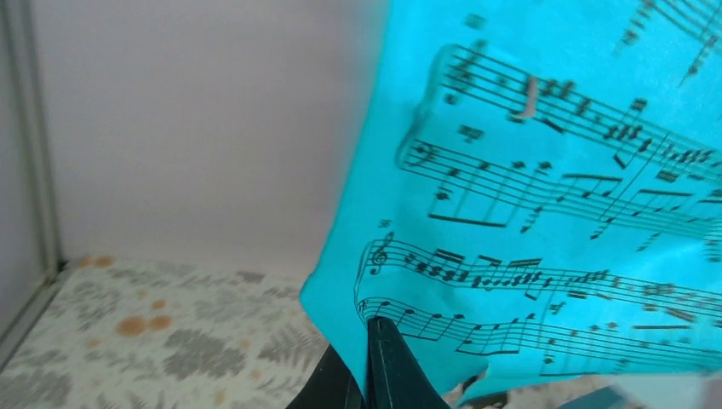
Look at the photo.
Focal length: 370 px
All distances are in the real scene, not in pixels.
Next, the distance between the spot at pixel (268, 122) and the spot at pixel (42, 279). 48.1 centimetres.
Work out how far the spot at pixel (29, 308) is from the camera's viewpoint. 56.3 centimetres.
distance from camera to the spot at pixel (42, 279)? 62.8 centimetres.
